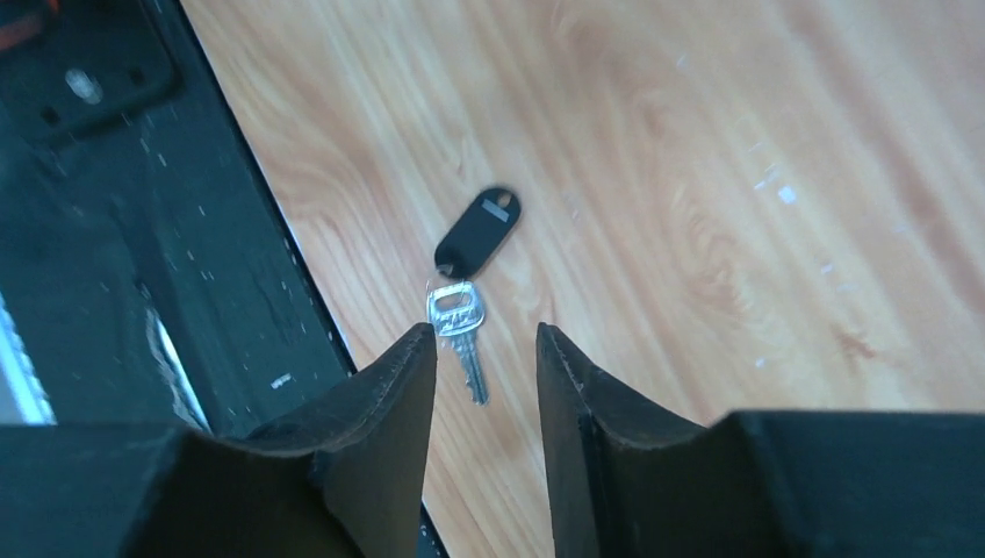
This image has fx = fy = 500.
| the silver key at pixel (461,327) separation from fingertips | 0.071 m |
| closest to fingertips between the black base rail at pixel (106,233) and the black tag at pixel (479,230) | the black tag |
